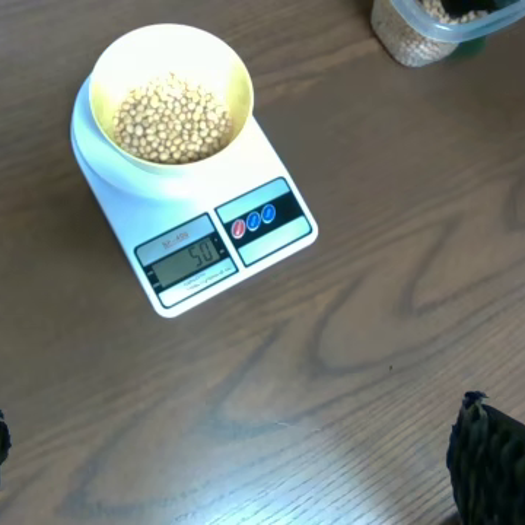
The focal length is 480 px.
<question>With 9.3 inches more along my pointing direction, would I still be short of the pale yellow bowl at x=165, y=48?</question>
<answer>yes</answer>
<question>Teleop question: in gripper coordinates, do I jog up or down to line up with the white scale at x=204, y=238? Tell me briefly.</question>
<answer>Shift down.</answer>
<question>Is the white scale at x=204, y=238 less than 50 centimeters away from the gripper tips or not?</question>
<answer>yes</answer>
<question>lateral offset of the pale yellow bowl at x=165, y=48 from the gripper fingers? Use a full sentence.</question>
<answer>Centering the tool tip on the pale yellow bowl at x=165, y=48 calls for a sideways translation of 5.3 centimeters left.</answer>
